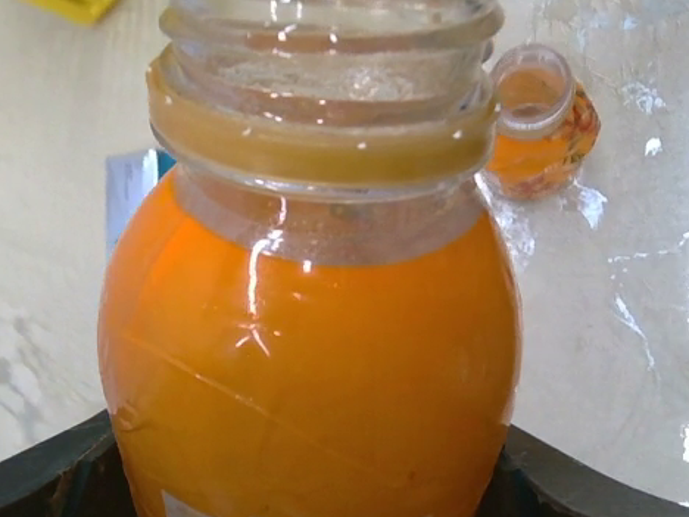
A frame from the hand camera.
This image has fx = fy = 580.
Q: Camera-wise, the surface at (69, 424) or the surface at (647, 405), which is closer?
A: surface at (647, 405)
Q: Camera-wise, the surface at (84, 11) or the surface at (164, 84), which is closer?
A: surface at (164, 84)
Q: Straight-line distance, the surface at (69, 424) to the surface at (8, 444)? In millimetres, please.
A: 73
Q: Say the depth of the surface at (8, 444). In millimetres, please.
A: 487
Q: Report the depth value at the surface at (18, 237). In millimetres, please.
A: 503
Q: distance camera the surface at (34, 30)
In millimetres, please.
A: 516
